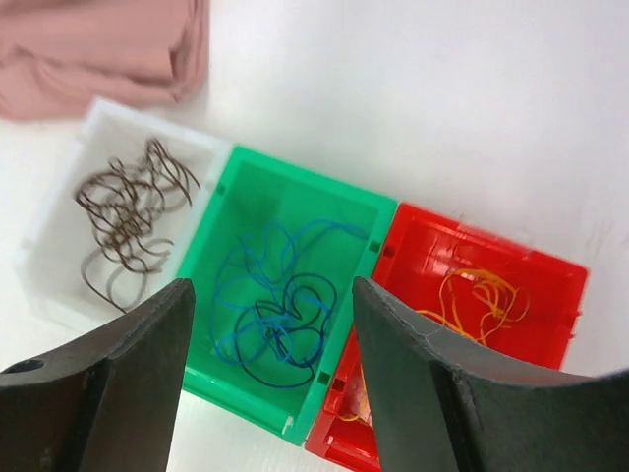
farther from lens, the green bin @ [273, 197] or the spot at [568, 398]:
green bin @ [273, 197]
